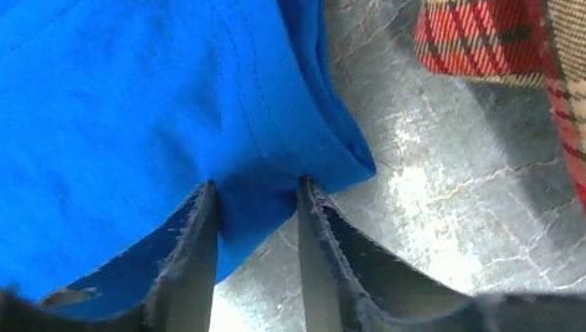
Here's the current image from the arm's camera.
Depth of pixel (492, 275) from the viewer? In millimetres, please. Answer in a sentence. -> From where the picture was taken, pixel (492, 275) is about 154 millimetres away.
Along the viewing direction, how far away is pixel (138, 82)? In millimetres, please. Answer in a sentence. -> The camera sees pixel (138, 82) at a depth of 150 millimetres.
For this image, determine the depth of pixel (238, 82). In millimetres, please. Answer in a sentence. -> The camera is separated from pixel (238, 82) by 145 millimetres.
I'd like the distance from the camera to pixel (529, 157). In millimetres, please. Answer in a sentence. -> From where the picture was taken, pixel (529, 157) is about 148 millimetres away.
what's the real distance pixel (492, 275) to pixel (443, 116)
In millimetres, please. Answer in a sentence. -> The actual distance between pixel (492, 275) and pixel (443, 116) is close to 46 millimetres.
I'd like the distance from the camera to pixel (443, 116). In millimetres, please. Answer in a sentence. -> Pixel (443, 116) has a depth from the camera of 148 millimetres.
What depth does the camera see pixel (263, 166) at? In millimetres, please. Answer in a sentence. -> The z-distance from the camera to pixel (263, 166) is 148 millimetres.
